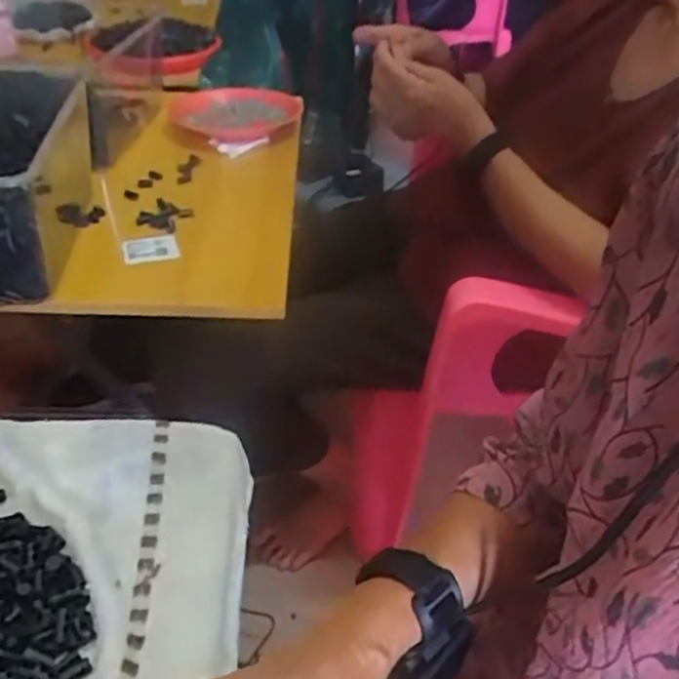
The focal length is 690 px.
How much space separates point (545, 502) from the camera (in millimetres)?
433

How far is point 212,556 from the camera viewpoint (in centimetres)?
48.7

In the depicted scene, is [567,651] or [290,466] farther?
[290,466]

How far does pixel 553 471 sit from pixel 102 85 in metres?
0.995

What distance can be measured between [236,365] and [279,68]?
1.607 m

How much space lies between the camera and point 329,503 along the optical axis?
3.351 feet

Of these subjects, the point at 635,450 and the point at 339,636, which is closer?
the point at 635,450

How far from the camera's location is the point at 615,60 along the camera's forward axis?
80.2 centimetres

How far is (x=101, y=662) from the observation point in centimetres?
41.1

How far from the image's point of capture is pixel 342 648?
35.9 cm

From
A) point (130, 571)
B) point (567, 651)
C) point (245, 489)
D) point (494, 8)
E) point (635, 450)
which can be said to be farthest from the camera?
point (494, 8)

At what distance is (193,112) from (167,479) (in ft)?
2.199

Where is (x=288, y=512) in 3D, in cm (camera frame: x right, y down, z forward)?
(-7.5, 25.4, 101.7)

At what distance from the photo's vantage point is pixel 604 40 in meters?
0.826

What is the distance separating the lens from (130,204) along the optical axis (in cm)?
83.3

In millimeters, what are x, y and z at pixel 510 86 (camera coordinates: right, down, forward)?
(219, -323, 887)

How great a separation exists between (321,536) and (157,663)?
629 millimetres

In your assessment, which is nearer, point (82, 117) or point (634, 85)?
point (634, 85)

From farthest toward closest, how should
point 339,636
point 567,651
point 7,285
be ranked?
point 7,285
point 339,636
point 567,651

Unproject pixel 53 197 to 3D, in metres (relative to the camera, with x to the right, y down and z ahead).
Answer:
(-0.366, -0.182, 0.889)

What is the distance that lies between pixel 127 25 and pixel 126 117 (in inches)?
17.51

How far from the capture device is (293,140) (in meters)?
1.033

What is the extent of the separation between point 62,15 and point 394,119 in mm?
824
